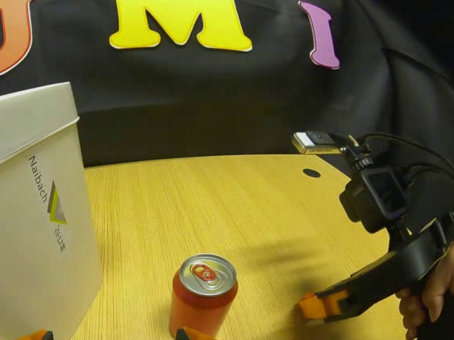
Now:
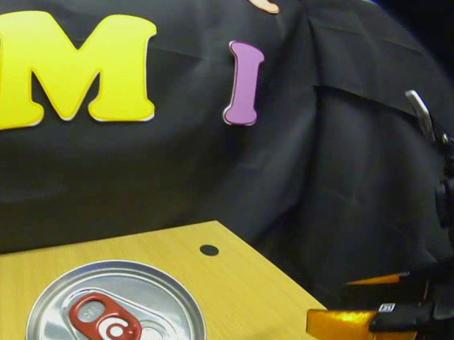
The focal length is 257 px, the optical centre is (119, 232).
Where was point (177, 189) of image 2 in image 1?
[279, 115]
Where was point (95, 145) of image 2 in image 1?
[206, 66]
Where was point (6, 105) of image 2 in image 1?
[128, 31]
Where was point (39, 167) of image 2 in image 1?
[160, 81]
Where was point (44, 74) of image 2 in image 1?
[156, 11]
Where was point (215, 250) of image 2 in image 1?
[317, 174]
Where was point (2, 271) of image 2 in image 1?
[120, 176]
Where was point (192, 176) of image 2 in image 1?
[291, 106]
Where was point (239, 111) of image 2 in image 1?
[323, 56]
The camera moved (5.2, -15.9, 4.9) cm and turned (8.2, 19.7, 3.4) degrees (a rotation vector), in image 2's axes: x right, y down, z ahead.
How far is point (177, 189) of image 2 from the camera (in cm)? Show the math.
Same point in image 1: (279, 115)
Lens distortion: too large to triangulate
Depth by eye ≈ 61.6 cm
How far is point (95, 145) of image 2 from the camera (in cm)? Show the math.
Same point in image 1: (206, 66)
Lens distortion: too large to triangulate
Depth by eye ≈ 48.6 cm
